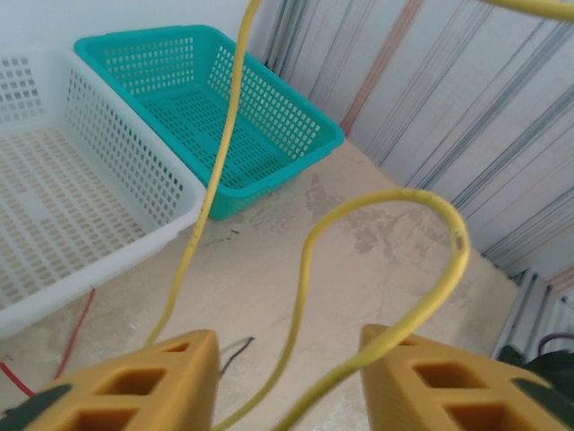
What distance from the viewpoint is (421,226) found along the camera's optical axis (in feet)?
2.113

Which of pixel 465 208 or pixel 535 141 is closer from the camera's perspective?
pixel 535 141

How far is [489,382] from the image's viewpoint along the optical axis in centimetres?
6.1

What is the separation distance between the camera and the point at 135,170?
44.5 cm

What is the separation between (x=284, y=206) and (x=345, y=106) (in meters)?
0.358

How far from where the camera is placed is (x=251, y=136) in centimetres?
63.9

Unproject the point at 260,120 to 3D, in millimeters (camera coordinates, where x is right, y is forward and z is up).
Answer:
(-42, 639, 169)

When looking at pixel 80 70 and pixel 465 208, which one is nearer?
pixel 80 70

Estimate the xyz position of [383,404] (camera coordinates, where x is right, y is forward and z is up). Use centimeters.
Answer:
(1.9, 6.7, -3.7)

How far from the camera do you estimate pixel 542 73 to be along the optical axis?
0.542m

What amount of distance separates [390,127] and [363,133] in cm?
6.8

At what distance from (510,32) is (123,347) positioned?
70.3 centimetres

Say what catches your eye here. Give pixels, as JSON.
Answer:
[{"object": "yellow cable", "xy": [304, 260]}]

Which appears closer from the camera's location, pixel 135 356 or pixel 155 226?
pixel 135 356

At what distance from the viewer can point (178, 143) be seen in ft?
1.392

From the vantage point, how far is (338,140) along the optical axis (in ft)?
1.772

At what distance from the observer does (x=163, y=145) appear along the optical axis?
41.4 centimetres

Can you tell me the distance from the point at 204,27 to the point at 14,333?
55.1 centimetres
